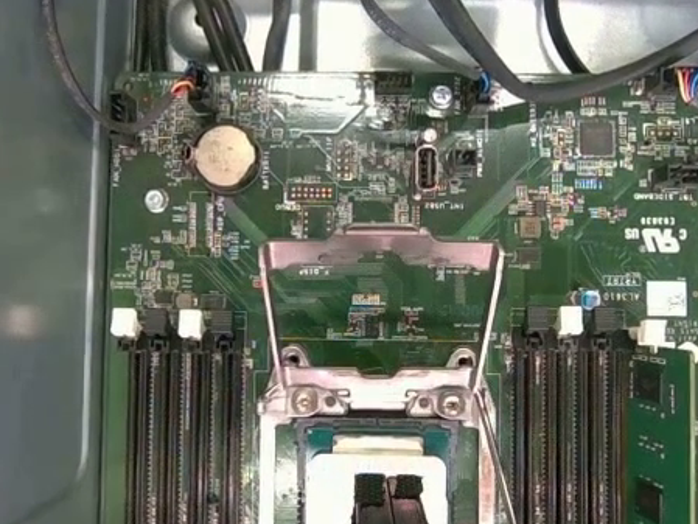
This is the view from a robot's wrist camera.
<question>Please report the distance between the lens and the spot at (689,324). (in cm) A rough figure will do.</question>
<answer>about 20 cm</answer>
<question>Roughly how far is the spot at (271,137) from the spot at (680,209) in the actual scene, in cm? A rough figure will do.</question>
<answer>about 14 cm</answer>
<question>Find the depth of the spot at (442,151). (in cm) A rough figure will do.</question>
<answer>about 20 cm</answer>
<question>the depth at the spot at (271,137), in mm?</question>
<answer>about 207 mm</answer>
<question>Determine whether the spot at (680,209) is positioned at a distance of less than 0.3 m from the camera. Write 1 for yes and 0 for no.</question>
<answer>1</answer>
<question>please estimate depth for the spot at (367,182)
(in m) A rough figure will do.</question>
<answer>about 0.20 m</answer>
